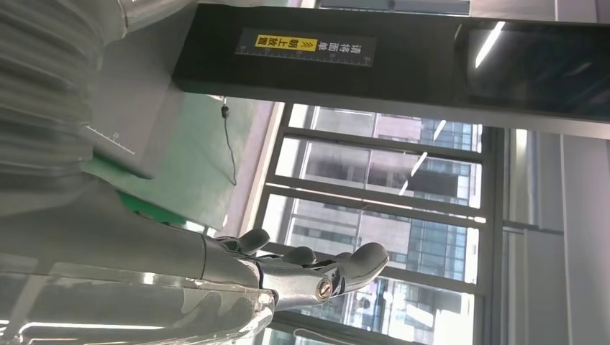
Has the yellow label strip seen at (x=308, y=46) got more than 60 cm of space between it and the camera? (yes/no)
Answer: No.
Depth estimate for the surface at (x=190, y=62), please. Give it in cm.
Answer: 45.4 cm.
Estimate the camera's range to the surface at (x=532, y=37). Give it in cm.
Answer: 39.5 cm.
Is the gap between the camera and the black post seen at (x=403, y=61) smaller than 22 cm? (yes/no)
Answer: No.
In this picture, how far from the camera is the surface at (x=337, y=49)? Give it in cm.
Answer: 42.6 cm.
